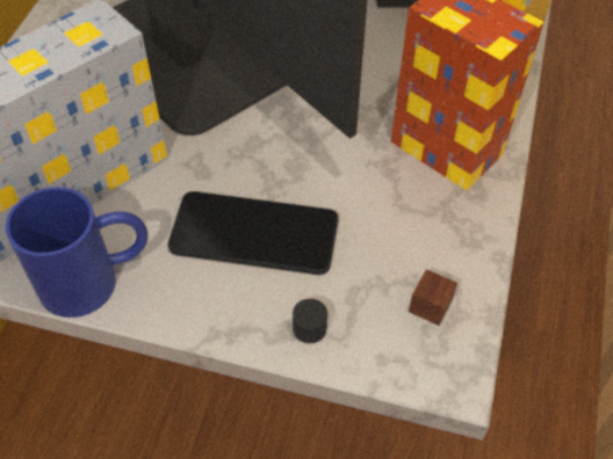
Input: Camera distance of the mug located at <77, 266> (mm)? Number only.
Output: 629
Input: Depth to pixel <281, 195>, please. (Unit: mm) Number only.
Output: 761
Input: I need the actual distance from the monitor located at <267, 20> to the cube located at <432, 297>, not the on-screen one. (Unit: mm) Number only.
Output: 281
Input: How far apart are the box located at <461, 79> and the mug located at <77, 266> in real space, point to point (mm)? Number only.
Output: 352
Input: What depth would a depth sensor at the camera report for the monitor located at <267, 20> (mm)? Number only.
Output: 704
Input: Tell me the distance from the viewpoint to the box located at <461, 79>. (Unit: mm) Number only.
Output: 677
